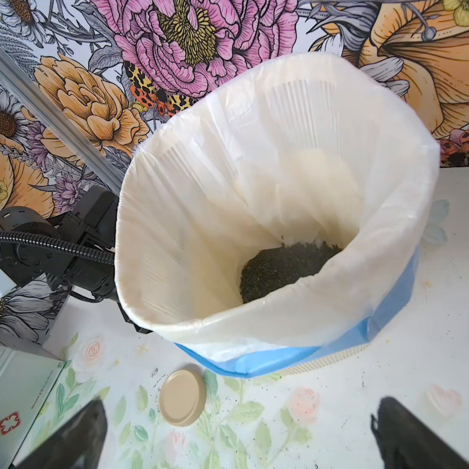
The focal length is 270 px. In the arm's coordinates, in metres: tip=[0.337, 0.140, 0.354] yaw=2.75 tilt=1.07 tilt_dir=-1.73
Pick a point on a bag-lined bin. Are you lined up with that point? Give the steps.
Bag-lined bin: at (178, 236)
Where the gripper would land if it went straight down: (340, 431)
Gap right in the image ≈ -0.138 m
Gap up in the image ≈ 0.188 m
Image right, in the arm's axes = (cos(yaw), sin(yaw)) = (cos(2.75), sin(2.75)) = (-0.924, 0.382)
Image up, in the arm's axes = (-sin(yaw), cos(yaw)) = (-0.382, -0.924)
Move = gap right × image right + gap up × image up = -0.138 × (-0.924, 0.382) + 0.188 × (-0.382, -0.924) = (0.056, -0.226) m
Target = tip + move = (0.337, 0.140) + (0.056, -0.226) = (0.393, -0.086) m
Distance to move = √(0.056² + (-0.226)²) = 0.233 m
Lined up (within 0.02 m)? 0.233 ≥ 0.02, so no
